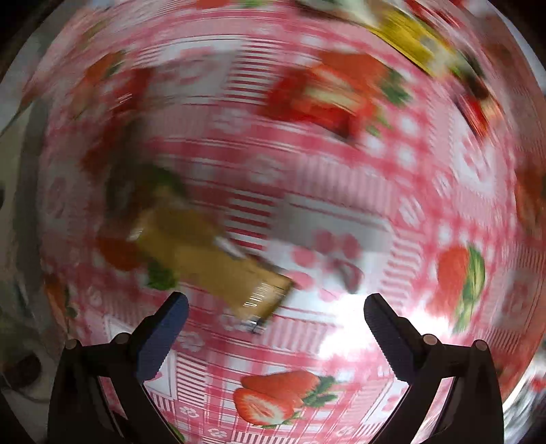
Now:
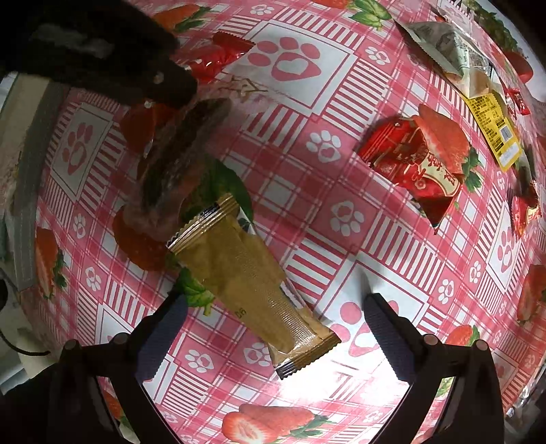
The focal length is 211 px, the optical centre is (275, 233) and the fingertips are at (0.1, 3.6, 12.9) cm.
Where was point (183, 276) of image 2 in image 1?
[151, 264]
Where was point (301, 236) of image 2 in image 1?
[231, 198]
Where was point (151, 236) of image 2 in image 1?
[122, 240]
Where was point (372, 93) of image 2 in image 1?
[268, 62]
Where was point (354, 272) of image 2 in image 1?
[288, 214]
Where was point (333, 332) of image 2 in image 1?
[290, 279]
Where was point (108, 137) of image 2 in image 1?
[78, 178]
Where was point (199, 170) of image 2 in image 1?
[142, 177]
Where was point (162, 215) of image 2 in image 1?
[125, 220]
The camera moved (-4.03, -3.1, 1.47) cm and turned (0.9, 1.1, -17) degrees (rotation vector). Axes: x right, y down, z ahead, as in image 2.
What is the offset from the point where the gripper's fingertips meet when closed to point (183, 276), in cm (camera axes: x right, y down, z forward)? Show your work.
In image 1: (151, 264)
Lens distortion: too large to triangulate
Depth by eye: about 12.1 cm
Right of the camera: about -5.7 cm
Down from the camera: about 2.7 cm
Offset = (right, down, depth) - fingertips = (-5.7, 2.7, 12.1) - (0.1, 3.6, 12.9) = (-5.8, -0.9, -0.8) cm
Is that point where the fingertips would close? no
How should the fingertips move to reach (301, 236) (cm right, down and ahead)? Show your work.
In image 1: (231, 198)
Lens distortion: small
Without the rotation = (231, 198) rotated by (-0.9, -1.1, 17) degrees = (239, 189)
Parallax in x = 239 - 301 = -62 px
Pixels from centre = 239 - 275 = -36 px
Depth = (focal length * move right - pixels from centre * move ahead) / parallax = (211 * (-4.03) - (-36) * 1.47) / (-62) = (-850.33 - (-52.92)) / (-62) = -797.41 / (-62) = 12.9 cm
Right of the camera = (x - centre x) * depth / focal length = (301 - 275) * 12.9 / 211 = 1.6 cm
Down from the camera = (y - centre y) * depth / focal length = (236 - 233) * 12.9 / 211 = 0.2 cm
Offset = (right, down, depth) - fingertips = (1.6, 0.2, 12.9) - (0.1, 3.6, 12.9) = (1.5, -3.4, 0.0) cm
Is that point where the fingertips would close? no
